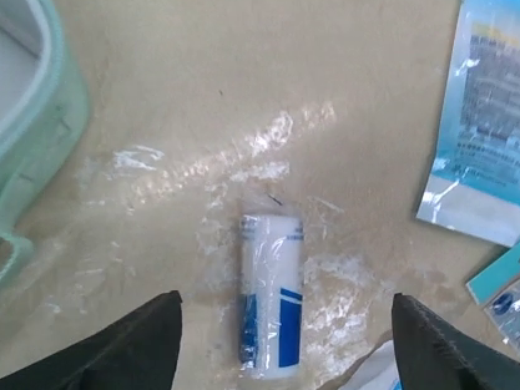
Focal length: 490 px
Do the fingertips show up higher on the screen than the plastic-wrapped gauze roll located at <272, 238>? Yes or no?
No.
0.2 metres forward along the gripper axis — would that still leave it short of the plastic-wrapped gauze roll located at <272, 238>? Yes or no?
no
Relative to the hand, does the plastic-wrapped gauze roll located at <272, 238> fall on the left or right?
It's left for the plastic-wrapped gauze roll located at <272, 238>.
